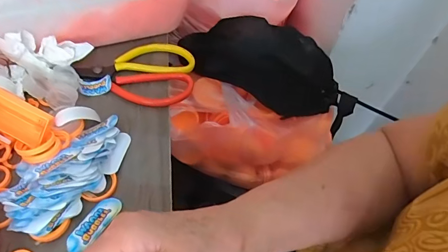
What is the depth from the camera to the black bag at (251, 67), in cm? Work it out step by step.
Edge pixels: (182, 37), (328, 110)
True size parallel to the image plane ~ 27.3 cm
Size in pixels = sqrt((328 - 182)**2 + (110 - 37)**2) = 163 px
Focal length ~ 350 px
Depth = focal length * true size / size in pixels = 350 * 27.3 / 163 = 58.6 cm
